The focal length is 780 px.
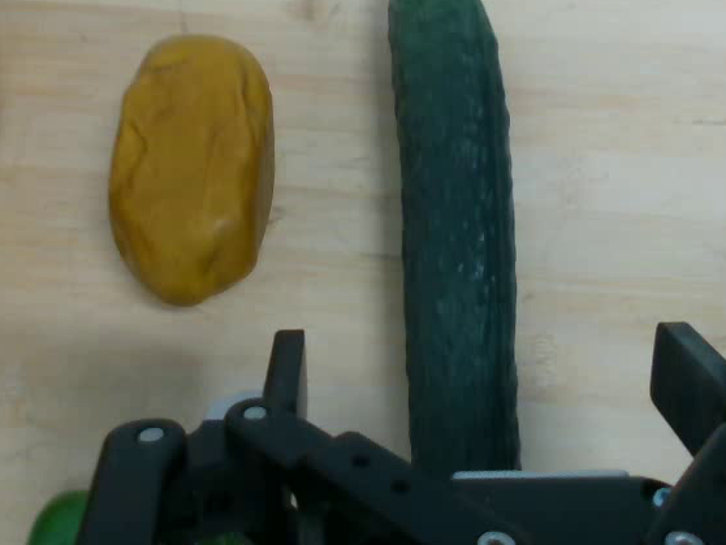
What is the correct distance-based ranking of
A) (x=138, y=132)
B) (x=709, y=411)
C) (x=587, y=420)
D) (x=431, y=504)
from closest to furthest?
(x=431, y=504) → (x=709, y=411) → (x=138, y=132) → (x=587, y=420)

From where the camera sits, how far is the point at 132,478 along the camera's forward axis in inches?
4.53

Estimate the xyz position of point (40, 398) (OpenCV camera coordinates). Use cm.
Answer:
(-11.2, 4.4, 27.4)

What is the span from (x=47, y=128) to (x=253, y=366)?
0.124 metres

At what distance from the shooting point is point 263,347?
27.9 centimetres

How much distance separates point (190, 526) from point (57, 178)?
0.667 ft

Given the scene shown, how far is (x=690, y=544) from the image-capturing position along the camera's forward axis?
0.094 meters

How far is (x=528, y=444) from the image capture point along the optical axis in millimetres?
271

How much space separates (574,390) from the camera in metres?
0.276

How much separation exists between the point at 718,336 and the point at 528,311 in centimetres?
6.6

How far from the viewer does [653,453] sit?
27.0 cm

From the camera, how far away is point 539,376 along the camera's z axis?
0.277 m

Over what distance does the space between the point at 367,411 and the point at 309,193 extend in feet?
0.276

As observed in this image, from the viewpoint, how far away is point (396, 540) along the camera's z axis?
0.100m

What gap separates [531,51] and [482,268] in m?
0.108

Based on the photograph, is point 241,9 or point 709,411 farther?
point 241,9

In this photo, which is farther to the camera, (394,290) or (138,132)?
(394,290)

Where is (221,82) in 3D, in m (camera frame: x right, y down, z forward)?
(-0.046, -0.062, 0.254)

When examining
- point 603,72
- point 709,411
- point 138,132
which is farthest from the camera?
point 603,72

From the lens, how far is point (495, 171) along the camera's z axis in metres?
0.260

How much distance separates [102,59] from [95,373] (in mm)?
126

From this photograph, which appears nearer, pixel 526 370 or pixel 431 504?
pixel 431 504

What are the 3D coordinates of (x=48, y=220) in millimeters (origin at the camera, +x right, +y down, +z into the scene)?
(-117, -19, 292)
